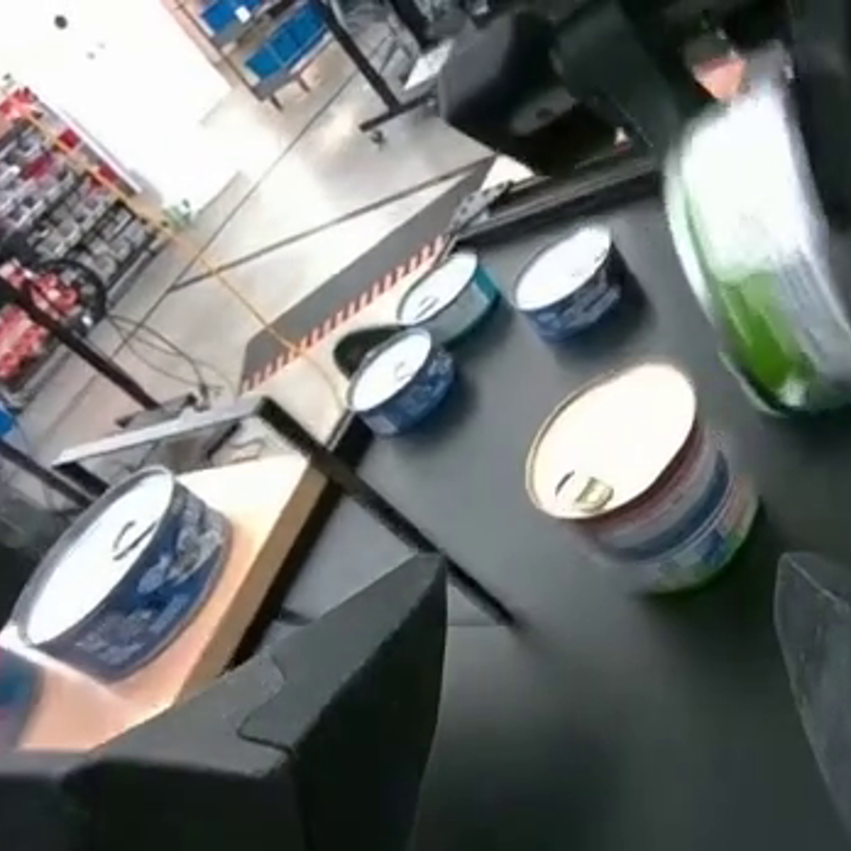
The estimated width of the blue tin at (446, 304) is seventy-five millimetres.
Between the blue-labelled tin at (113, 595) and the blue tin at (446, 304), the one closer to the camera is the blue-labelled tin.
